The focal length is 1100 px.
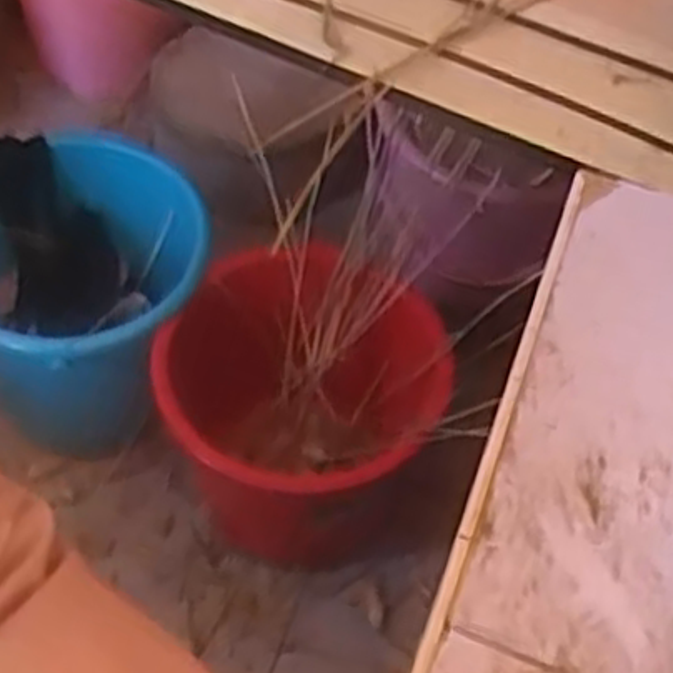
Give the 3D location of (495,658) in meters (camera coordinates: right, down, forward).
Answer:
(0.053, 0.107, 0.363)

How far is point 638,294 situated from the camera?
463 millimetres

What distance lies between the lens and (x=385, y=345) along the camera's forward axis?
851 millimetres

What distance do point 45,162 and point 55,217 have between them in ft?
0.202

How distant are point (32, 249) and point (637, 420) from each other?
2.232ft

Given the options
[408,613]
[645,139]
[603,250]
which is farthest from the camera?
[408,613]

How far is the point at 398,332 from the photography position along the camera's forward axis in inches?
32.71

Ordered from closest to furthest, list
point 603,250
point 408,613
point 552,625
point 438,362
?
1. point 552,625
2. point 603,250
3. point 438,362
4. point 408,613

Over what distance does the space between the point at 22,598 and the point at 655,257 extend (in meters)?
0.301

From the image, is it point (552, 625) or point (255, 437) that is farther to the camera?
point (255, 437)

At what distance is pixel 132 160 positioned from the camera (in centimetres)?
88.7

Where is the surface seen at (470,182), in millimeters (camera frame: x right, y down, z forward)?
(109, -125, 912)

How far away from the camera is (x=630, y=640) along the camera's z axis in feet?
1.221

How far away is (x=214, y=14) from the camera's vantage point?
0.638 meters

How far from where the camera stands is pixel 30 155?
0.911 meters

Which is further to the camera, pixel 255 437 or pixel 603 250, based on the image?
pixel 255 437

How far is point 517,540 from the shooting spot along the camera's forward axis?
1.269 ft

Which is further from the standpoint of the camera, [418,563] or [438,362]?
[418,563]

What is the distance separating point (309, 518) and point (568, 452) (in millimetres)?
552

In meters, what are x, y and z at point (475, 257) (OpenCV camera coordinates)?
(0.122, -0.069, 0.981)

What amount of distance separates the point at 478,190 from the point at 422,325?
163 millimetres

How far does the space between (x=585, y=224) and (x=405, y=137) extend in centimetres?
46.0

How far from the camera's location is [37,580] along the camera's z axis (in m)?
0.312
